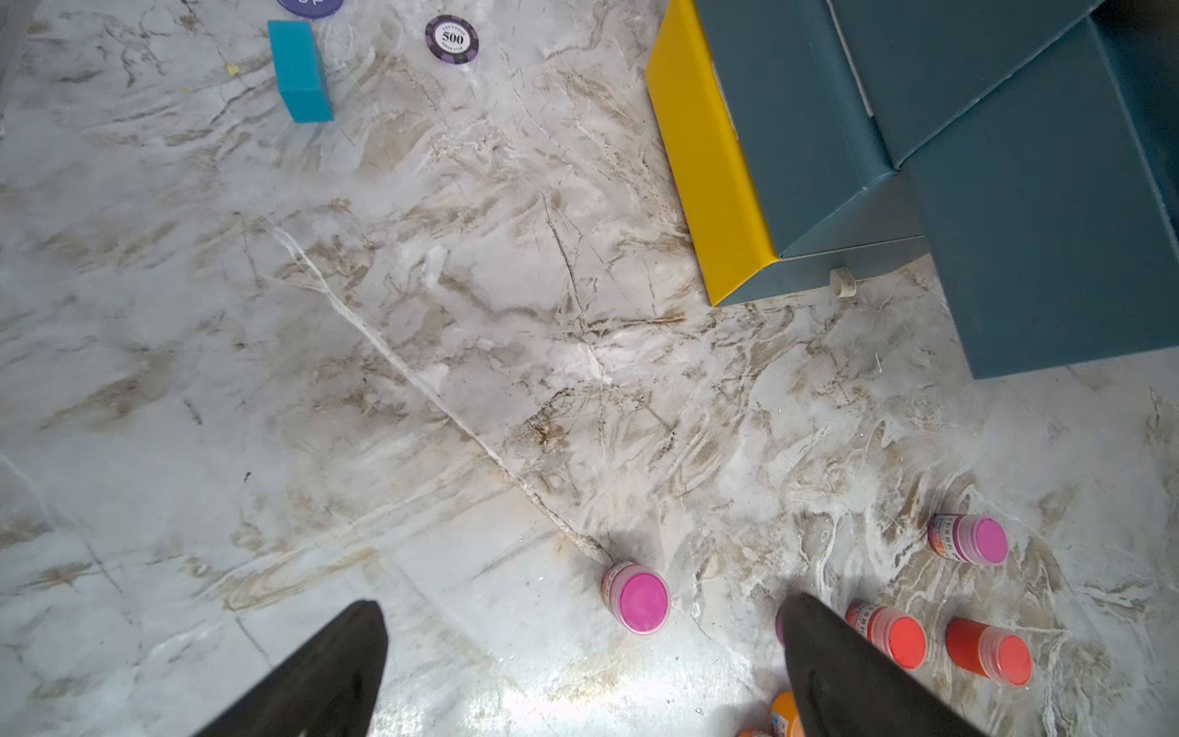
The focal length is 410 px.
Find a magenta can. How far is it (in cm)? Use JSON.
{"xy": [636, 597], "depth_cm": 23.5}
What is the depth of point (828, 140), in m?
0.209
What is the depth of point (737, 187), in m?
0.273
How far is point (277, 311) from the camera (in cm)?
25.5
